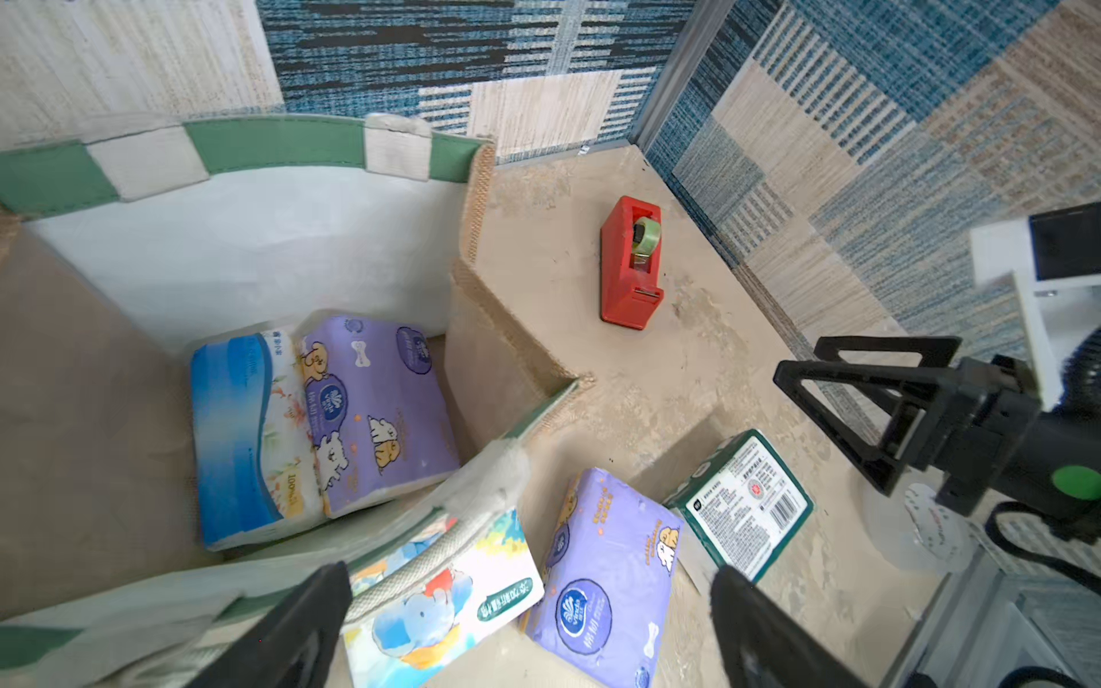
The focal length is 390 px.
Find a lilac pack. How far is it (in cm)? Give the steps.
Pixel: (375, 405)
Edges: (351, 315), (395, 496)
Apparent span = √((395 − 351)² + (496 − 315)²) = 186 px
Actual span ≈ 13.5 cm
Distance from the camera = focal length × actual span / apparent span = 390 × 13.5 / 186 = 28.3 cm
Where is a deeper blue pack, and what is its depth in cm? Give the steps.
Pixel: (239, 441)
Edges: (231, 338), (267, 541)
Apparent span = √((267 − 231)² + (541 − 338)²) = 206 px
Actual span ≈ 13.9 cm
Distance from the camera = focal length × actual span / apparent span = 390 × 13.9 / 206 = 26.3 cm
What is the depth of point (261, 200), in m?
0.24
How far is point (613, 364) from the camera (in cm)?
45.9
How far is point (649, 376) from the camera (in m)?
0.47
